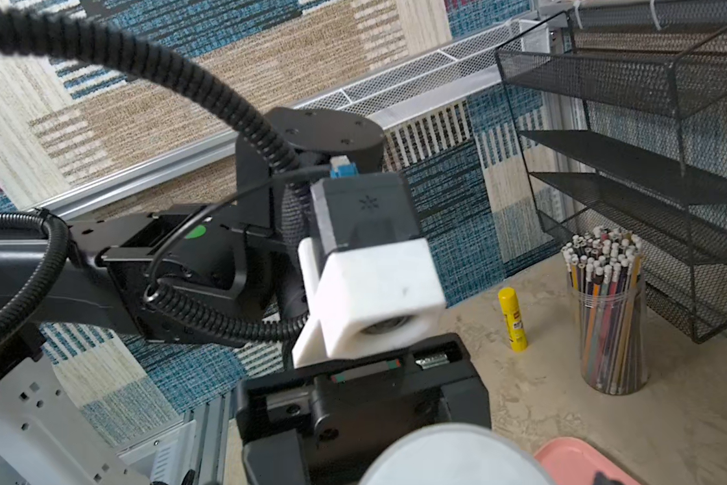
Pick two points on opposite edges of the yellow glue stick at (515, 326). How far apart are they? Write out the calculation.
True size ≈ 10.2 cm
Endpoints: (505, 287), (521, 350)
Apparent size = √((521 − 505)² + (350 − 287)²) = 65 px
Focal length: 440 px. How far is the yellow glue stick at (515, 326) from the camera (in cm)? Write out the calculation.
Depth = focal length × true size / apparent size = 440 × 10.2 / 65 = 69.0 cm
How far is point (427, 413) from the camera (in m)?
0.191
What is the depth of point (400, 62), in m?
0.687
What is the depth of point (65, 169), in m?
0.611
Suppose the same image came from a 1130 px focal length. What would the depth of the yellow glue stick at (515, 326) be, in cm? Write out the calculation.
Depth = focal length × true size / apparent size = 1130 × 10.2 / 65 = 177.3 cm
